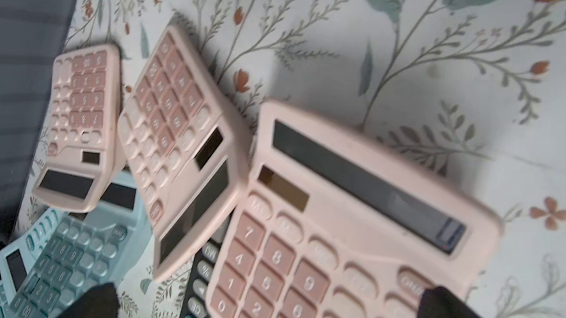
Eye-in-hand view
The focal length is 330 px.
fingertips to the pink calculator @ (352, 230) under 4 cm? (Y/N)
N
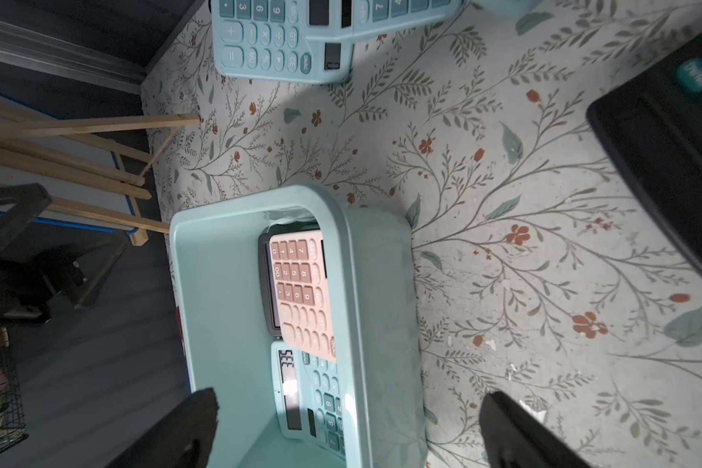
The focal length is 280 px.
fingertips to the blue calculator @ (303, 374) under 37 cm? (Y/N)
Y
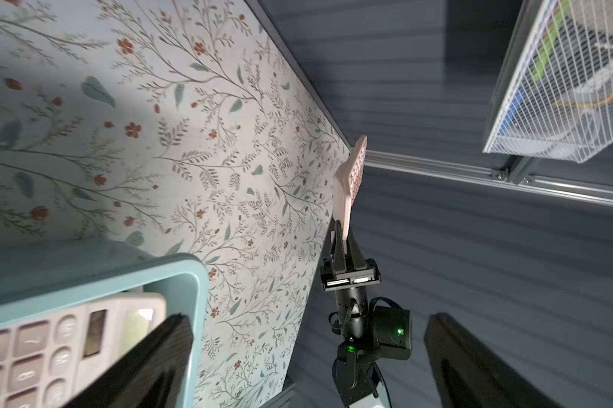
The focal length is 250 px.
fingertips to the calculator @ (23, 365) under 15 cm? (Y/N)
N
